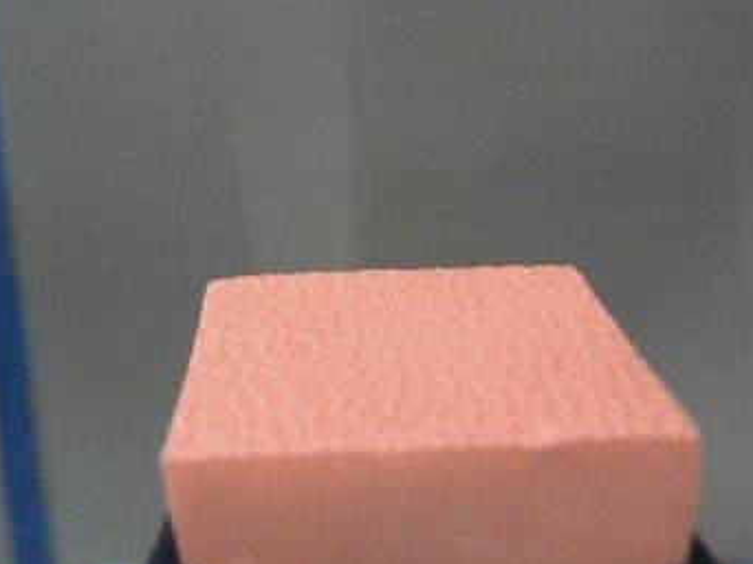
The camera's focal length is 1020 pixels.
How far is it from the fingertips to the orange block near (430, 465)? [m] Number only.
0.042
